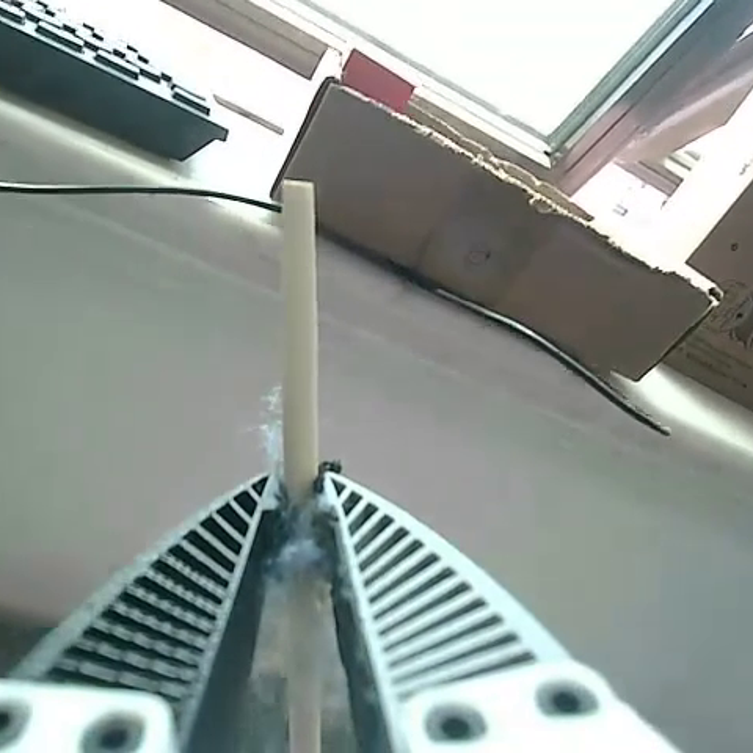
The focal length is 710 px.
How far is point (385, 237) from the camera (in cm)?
28.1
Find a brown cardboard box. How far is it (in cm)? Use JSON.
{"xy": [465, 220], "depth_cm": 27.4}
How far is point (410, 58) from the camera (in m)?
0.635
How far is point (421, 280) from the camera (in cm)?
28.9
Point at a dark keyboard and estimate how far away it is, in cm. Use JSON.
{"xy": [22, 46], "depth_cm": 23.4}
